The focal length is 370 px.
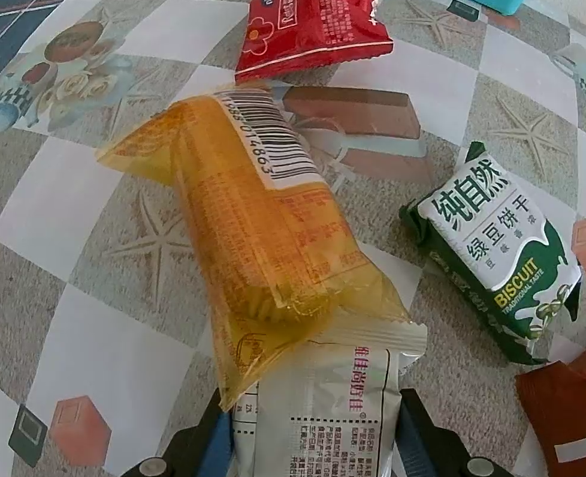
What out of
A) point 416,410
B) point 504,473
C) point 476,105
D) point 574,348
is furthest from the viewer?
point 476,105

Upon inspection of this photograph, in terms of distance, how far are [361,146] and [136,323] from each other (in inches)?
4.49

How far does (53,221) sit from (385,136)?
0.153 m

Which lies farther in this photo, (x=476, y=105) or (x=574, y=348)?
(x=476, y=105)

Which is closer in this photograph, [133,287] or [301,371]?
[301,371]

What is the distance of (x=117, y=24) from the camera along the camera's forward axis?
0.636 ft

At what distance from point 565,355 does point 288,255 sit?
0.124m

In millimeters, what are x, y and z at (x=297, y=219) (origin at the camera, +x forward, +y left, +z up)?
(95, -1, 5)

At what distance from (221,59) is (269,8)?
39 mm

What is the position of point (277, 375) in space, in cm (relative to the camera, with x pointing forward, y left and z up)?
(10.2, 0.5, -3.9)

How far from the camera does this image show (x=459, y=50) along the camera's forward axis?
0.175 metres

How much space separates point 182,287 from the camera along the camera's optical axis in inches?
5.21

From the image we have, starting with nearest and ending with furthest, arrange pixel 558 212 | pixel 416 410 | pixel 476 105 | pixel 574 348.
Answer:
pixel 416 410
pixel 574 348
pixel 558 212
pixel 476 105

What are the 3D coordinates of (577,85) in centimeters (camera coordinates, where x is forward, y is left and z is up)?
(17.1, -17.8, 11.0)

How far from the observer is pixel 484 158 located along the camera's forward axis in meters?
0.120

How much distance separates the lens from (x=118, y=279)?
13.4cm

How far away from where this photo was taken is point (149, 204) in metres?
0.145

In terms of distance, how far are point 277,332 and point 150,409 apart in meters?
0.067

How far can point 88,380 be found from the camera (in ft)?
0.397

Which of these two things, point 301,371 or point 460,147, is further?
point 460,147

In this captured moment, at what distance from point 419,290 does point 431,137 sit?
0.070 metres

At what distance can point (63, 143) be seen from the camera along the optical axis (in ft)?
0.526

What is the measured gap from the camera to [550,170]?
5.77 inches
